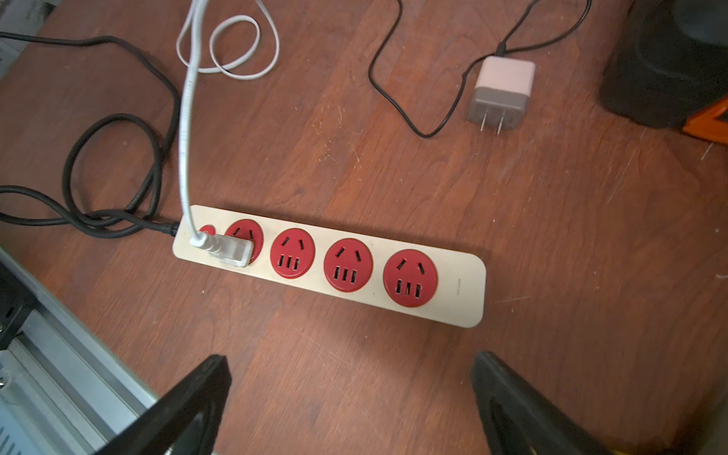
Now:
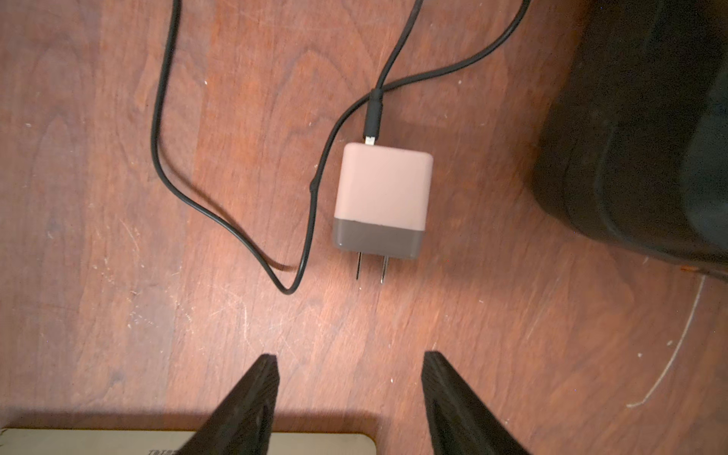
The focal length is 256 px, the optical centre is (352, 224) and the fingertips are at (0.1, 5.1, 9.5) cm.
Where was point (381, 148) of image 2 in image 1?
[505, 58]
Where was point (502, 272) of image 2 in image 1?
[582, 154]
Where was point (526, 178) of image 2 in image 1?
[596, 99]
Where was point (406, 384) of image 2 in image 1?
[505, 225]
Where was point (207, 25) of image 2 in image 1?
[410, 26]
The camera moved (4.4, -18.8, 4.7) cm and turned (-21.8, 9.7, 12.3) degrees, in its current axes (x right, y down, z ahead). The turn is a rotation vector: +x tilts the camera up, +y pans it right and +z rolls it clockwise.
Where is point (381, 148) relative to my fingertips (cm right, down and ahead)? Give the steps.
Same point in image 1: (505, 58)
Lens distortion: small, but non-square pixels can throw off triangulation
Estimated depth ≈ 11.2 cm
Right of the camera ≈ 1.3 cm
Down from the camera ≈ -3.1 cm
Offset = (right, down, depth) − fingertips = (1.3, -3.1, 11.2) − (0.1, 5.1, 9.5) = (1.2, -8.2, 1.7) cm
Would closing now pinch that exact spot? no
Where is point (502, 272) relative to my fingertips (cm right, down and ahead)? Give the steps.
Same point in image 1: (582, 154)
Lens distortion: small
With the camera's turn undone = (582, 154) rotated by (21.8, -9.7, -12.3) degrees = (523, -2)
Parallax in y = -2 − 272 = -274 px
Pixels from centre = -2 − 224 = -226 px
Depth = (focal length × move down − pixels from centre × move ahead) ÷ parallax = (256 × (-18.8) − (-226) × 4.7) ÷ (-274) = (-4812.8 − (-1062.2)) ÷ (-274) = -3750.6 ÷ (-274) = 13.7 cm
Right of the camera ≈ 8.1 cm
Down from the camera ≈ 2.4 cm
Offset = (right, down, depth) − fingertips = (8.1, 2.4, 13.7) − (0.1, 5.1, 9.5) = (8.0, -2.7, 4.2) cm
Would closing now pinch that exact spot? no
